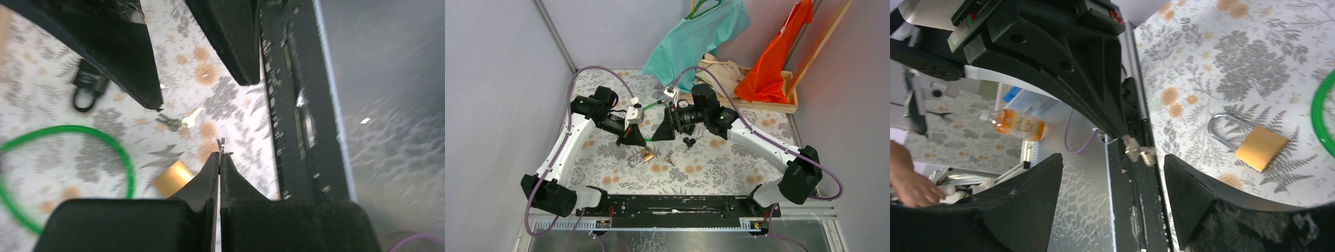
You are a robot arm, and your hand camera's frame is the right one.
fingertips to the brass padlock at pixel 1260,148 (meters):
0.270
